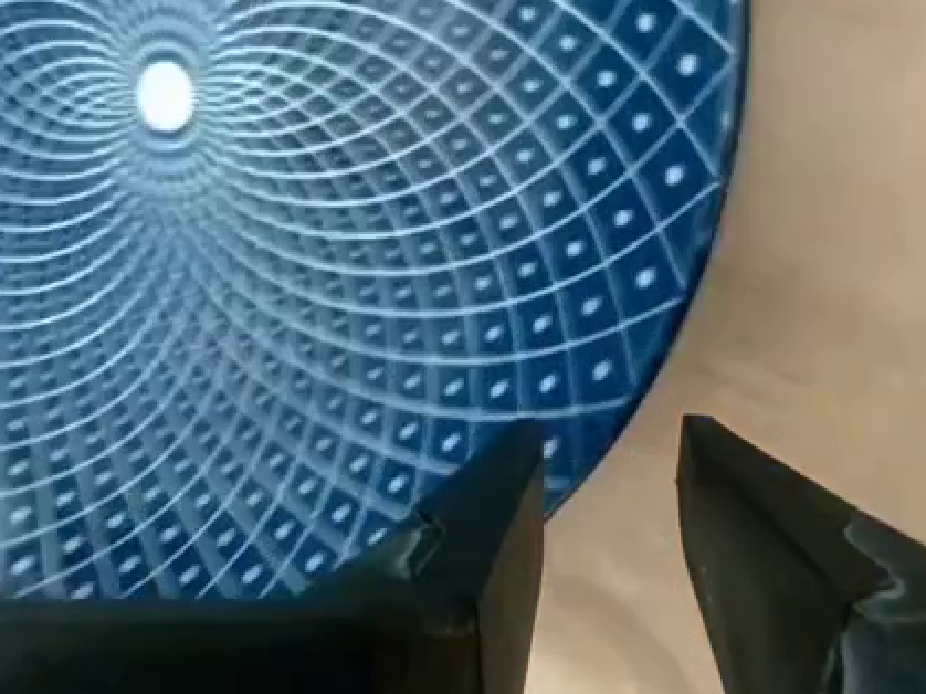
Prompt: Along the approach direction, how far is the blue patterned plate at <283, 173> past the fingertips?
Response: About 1.7 in along the axis.

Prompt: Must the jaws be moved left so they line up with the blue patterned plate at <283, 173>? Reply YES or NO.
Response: YES

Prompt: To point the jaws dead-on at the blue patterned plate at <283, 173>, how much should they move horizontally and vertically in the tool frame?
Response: Move 2.4 in left and 1.3 in up.

